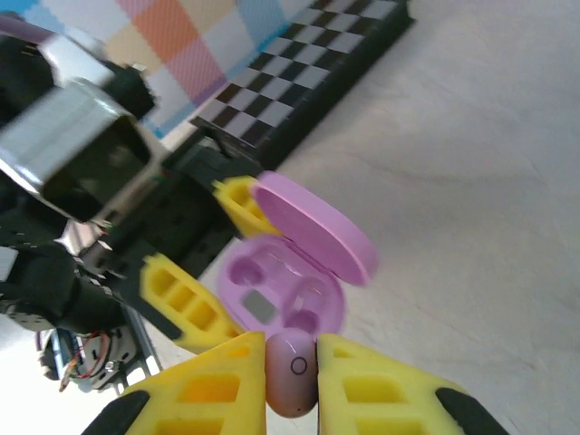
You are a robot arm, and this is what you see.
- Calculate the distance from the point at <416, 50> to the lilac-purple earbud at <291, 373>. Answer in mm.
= 565
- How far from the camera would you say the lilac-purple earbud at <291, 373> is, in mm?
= 83
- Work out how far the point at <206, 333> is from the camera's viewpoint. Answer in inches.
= 6
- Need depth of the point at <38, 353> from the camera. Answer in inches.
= 19
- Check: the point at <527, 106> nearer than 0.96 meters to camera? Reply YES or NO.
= YES
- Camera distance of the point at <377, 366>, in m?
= 0.07
